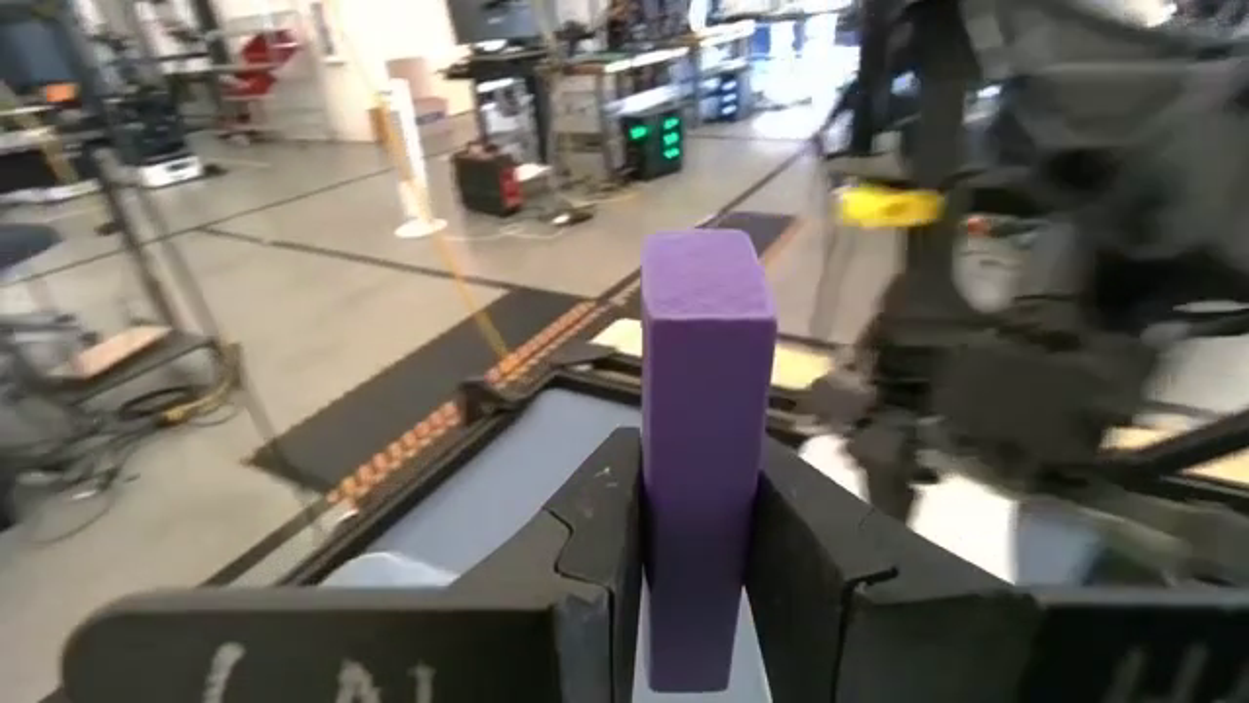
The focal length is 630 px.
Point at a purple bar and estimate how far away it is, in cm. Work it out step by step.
Pixel: (709, 311)
Edges: (644, 461), (760, 461)
Span in pixels = 760 − 644 = 116 px
Real span ≈ 1.5 cm
Distance = focal length × real span ÷ span in pixels = 630 × 1.5 ÷ 116 = 8.1 cm
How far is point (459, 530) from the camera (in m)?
0.540
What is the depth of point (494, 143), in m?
4.675
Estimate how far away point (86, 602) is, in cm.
166.9
